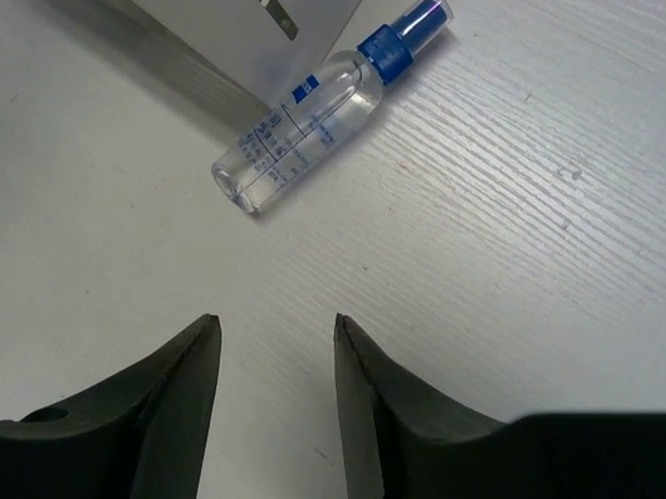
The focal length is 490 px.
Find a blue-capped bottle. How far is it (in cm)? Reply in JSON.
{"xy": [326, 108], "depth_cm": 22.7}
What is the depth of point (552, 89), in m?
0.215
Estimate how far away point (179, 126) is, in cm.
28.3
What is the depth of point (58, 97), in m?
0.315
